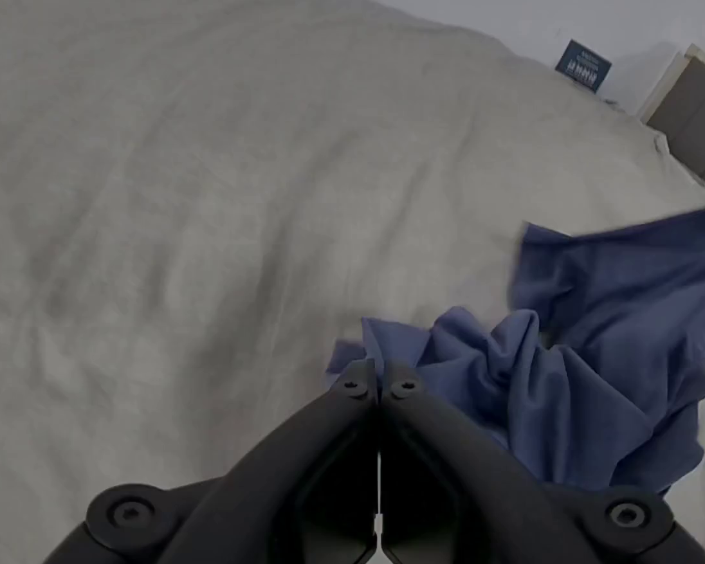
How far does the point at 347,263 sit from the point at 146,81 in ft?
0.910

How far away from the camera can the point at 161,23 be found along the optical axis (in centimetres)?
36.4

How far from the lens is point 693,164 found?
63.5 cm

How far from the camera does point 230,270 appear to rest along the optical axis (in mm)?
232

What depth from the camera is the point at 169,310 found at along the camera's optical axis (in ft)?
0.679

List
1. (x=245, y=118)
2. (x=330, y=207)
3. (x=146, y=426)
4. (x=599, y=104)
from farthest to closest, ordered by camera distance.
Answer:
(x=599, y=104) > (x=245, y=118) > (x=330, y=207) > (x=146, y=426)

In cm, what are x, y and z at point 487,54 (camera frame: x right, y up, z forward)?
(29.9, 49.1, 65.5)

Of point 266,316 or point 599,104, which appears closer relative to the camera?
point 266,316

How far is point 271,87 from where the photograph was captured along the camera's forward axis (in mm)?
345

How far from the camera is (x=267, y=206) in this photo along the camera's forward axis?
265mm

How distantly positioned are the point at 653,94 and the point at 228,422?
1359mm

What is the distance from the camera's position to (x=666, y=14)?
589 mm

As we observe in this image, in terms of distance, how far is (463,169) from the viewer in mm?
364

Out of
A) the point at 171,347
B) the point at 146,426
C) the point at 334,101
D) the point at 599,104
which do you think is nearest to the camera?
the point at 146,426

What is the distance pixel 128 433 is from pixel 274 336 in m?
0.105

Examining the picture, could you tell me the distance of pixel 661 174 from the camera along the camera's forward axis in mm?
576

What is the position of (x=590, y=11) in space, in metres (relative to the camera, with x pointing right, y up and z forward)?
(0.668, 0.721, 0.664)

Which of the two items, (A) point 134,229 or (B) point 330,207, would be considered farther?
(B) point 330,207

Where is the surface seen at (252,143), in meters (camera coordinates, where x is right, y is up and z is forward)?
(-0.089, 0.117, 0.293)

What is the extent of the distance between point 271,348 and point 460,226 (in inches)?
7.76

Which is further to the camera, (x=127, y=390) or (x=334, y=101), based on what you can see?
(x=334, y=101)

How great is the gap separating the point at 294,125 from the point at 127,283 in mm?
212

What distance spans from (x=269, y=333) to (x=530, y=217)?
292 mm
